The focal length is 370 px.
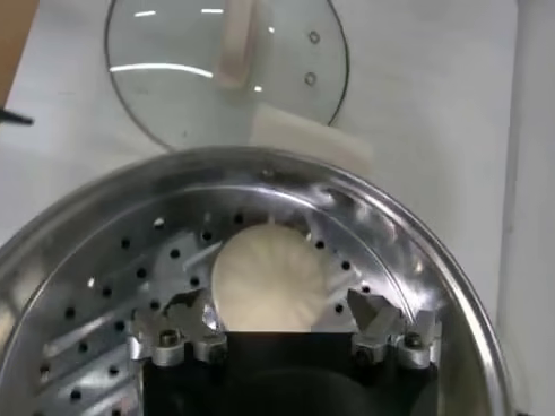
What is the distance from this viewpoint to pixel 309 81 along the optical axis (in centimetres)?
44.8

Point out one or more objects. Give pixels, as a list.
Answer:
- perforated tray (100, 306)

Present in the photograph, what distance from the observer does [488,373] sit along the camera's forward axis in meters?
0.237

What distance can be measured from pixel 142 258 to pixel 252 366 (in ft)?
0.455

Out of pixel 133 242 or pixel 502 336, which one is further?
pixel 502 336

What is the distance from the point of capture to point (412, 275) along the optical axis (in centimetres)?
24.7

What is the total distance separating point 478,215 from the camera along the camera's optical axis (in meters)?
0.477

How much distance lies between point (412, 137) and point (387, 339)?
37.0cm

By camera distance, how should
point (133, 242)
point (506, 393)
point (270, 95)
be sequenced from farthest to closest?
point (270, 95) → point (133, 242) → point (506, 393)

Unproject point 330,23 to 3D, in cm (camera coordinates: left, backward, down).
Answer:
(-6.6, -46.6, -23.1)

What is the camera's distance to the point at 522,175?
0.486m

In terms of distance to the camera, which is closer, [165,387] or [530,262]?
[165,387]

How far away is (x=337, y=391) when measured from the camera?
129mm

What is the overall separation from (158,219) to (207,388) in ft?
0.487

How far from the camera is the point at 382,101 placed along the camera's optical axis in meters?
0.470

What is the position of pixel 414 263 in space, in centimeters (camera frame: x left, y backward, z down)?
(-8.8, -24.4, 3.6)

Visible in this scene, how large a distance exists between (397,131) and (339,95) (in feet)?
0.283

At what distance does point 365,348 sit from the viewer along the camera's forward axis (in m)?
0.147
